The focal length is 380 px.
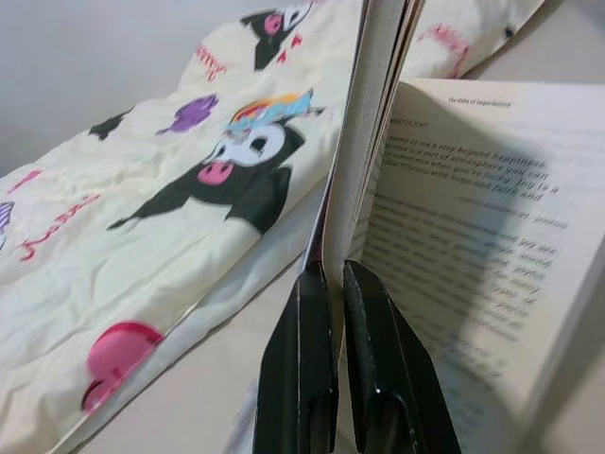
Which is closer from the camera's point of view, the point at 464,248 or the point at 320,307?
the point at 320,307

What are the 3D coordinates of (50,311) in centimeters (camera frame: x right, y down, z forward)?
(-20.1, 6.6, 31.4)

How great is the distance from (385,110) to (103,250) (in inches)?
13.19

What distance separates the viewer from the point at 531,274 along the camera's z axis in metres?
0.144

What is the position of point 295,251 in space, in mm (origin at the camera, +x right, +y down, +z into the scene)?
(-5, 20, 344)

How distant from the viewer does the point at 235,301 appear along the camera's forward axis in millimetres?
318

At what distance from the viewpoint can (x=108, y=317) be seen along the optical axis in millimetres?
296

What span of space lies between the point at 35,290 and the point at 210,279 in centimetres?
16.1

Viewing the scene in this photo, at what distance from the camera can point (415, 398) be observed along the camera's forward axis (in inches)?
2.65

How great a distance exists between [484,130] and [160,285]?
24.9 cm

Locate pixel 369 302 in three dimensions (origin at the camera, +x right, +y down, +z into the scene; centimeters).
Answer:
(1.5, 1.6, 8.5)

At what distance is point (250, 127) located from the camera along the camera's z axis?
0.467m

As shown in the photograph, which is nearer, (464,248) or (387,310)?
(387,310)

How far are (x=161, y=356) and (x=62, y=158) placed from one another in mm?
569

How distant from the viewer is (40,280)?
350mm

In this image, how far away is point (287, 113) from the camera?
0.445 m

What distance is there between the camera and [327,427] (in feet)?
0.225

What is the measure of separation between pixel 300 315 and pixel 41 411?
0.892 ft

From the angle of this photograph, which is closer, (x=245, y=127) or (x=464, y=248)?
(x=464, y=248)

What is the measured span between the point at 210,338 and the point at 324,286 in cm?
24.0

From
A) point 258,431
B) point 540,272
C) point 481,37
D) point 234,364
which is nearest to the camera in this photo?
point 258,431

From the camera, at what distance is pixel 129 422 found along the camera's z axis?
273 mm

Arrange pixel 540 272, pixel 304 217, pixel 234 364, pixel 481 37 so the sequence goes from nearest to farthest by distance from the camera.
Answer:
pixel 540 272, pixel 234 364, pixel 304 217, pixel 481 37
